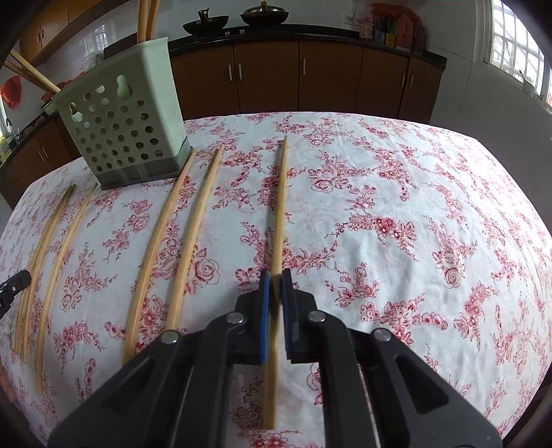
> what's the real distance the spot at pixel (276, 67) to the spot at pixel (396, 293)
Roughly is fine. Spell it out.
one hundred thirty-two centimetres
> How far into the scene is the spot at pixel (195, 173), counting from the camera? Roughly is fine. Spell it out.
twenty centimetres
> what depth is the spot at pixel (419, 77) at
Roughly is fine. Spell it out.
ninety-nine centimetres
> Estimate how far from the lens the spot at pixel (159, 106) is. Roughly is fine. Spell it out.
fourteen centimetres
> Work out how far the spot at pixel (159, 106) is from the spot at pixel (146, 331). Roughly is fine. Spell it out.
eighteen centimetres
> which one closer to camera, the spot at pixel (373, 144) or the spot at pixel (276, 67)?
the spot at pixel (373, 144)
